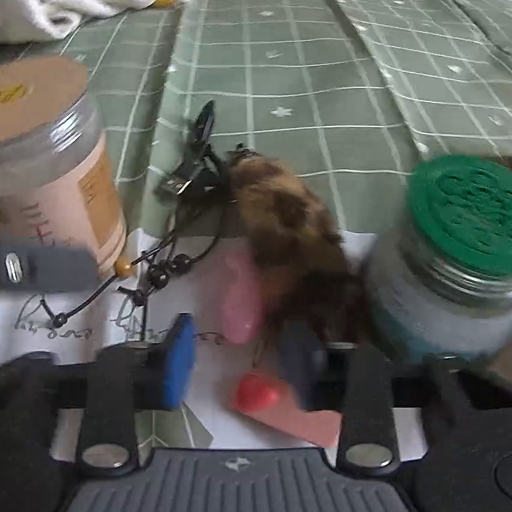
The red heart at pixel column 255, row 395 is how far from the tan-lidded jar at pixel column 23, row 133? 13.8cm.
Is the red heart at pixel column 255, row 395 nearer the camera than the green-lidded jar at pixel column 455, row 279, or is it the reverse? The green-lidded jar.
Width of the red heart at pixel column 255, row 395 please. 1.8cm.
